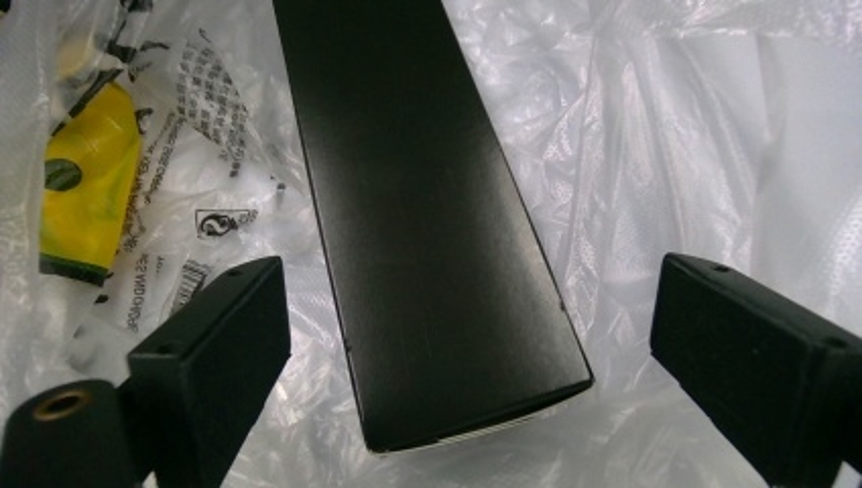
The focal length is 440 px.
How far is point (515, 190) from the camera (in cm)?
10.3
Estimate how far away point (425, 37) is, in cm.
12.1
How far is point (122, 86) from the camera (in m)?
0.163
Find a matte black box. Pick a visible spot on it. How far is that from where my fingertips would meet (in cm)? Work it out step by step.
Where the fingertips would meet: at (465, 269), depth ≈ 11.2 cm
Matte black box: at (464, 356), depth ≈ 9.0 cm
Ahead = object depth - fingertip depth = 9.0 - 11.2 = -2.2 cm
Right of the fingertips ≈ -0.2 cm
Down from the fingertips ≈ 1.6 cm
Total distance = sqrt(ahead^2 + right^2 + down^2) = sqrt((-2.2)^2 + (-0.2)^2 + 1.6^2) = 2.7 cm
